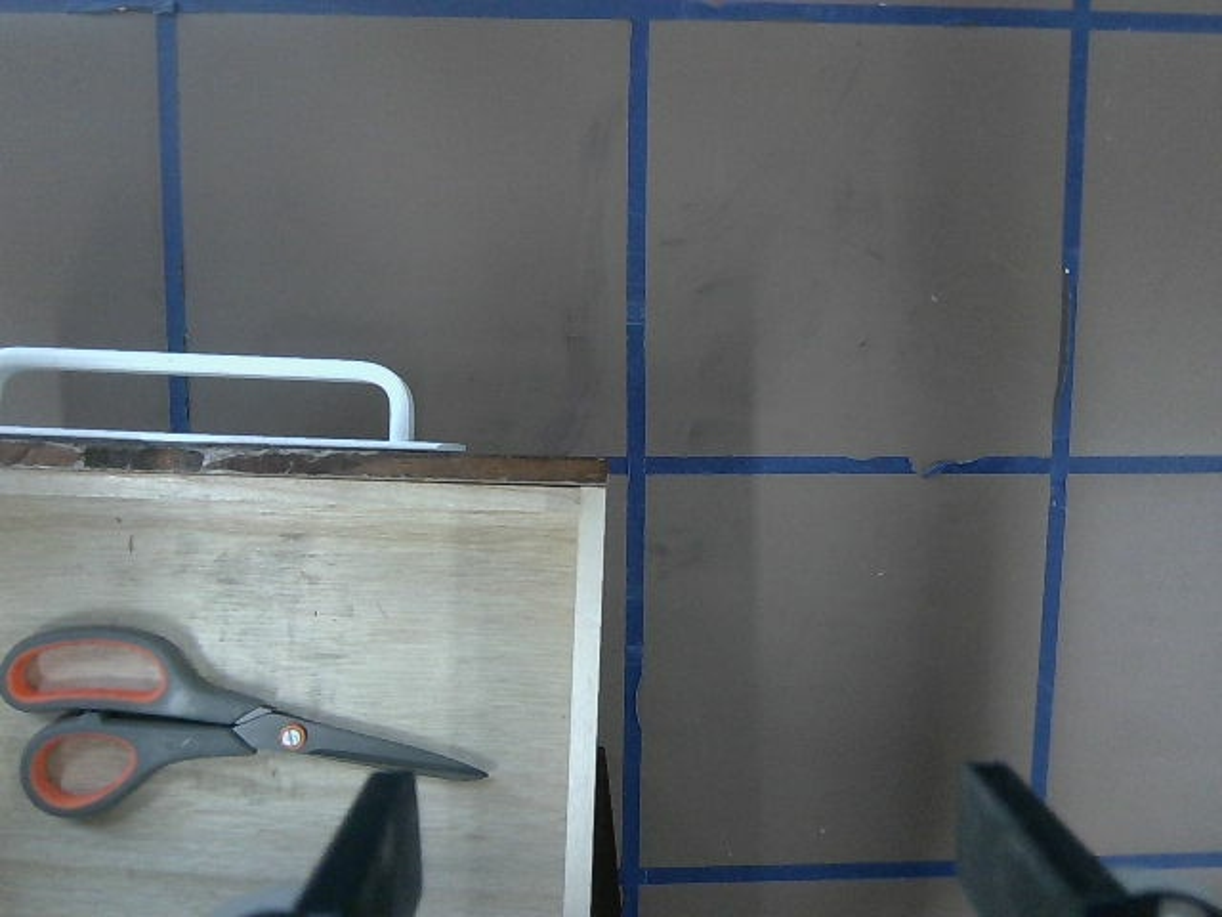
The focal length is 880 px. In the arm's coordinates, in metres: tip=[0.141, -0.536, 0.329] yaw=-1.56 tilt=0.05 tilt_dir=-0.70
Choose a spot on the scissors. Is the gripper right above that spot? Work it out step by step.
Scissors: pixel (146, 715)
Where the gripper would land: (618, 533)
Error right in the picture: about -0.201 m
Error up in the picture: about -0.054 m
Picture right, in the arm's axes = (cos(yaw), sin(yaw)) = (cos(-1.56), sin(-1.56)) = (0.011, -1.000)
Picture up, in the arm's axes = (-sin(yaw), cos(yaw)) = (1.000, 0.011)
Move = error right * picture right + error up * picture up = -0.201 * (0.011, -1.000) + (-0.054) * (1.000, 0.011) = (-0.056, 0.200) m
New position = tip + move = (0.141, -0.536) + (-0.056, 0.200) = (0.085, -0.336) m
Distance to move = sqrt((-0.056)^2 + 0.200^2) = 0.208 m
Lined up (within 0.02 m)? 0.208 >= 0.02, so no
